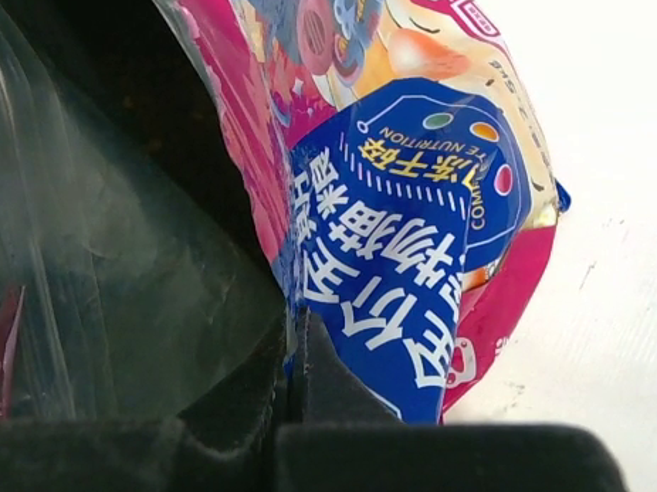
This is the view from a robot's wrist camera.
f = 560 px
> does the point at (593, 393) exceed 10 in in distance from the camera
yes
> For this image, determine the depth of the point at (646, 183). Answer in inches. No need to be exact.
Roughly 15 in.
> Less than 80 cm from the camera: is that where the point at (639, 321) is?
yes
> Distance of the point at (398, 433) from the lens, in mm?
33 mm or so.
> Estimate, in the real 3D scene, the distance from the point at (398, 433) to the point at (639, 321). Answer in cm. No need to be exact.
Approximately 41 cm.
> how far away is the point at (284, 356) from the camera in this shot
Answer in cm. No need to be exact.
Estimated at 11 cm.
